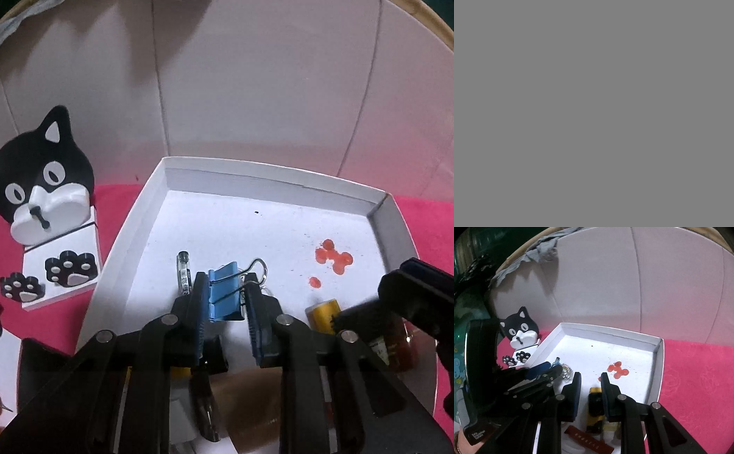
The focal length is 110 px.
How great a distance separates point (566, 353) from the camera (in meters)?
0.265

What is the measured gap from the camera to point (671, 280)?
5.76 inches

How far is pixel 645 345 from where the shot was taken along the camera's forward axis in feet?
0.707

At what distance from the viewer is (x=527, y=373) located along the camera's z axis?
148mm

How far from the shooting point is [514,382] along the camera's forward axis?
5.11 inches

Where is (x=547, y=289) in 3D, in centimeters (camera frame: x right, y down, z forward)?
(-11.1, -12.5, 24.0)

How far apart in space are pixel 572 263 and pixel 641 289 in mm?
141

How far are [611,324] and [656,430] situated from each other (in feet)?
0.776

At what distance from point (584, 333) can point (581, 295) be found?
0.296 feet

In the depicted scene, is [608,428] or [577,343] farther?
[577,343]

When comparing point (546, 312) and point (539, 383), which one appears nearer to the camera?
point (539, 383)

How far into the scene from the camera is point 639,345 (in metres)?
0.223

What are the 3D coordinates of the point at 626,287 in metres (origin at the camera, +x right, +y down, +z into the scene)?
(0.060, -0.098, 0.191)

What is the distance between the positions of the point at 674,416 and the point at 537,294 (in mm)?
392

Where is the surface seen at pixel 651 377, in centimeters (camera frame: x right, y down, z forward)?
(10.3, 6.6, 17.9)

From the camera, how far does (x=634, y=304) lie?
0.209 m

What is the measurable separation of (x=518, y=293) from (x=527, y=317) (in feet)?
0.307

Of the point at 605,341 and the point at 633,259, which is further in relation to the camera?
the point at 605,341

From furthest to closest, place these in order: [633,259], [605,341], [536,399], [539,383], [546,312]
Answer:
[546,312] > [605,341] > [633,259] > [539,383] > [536,399]

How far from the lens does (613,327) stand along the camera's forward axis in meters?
0.266

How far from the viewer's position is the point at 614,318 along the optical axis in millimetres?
248

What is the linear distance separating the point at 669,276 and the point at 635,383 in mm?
200

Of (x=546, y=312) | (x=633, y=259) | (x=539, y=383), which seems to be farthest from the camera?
(x=546, y=312)
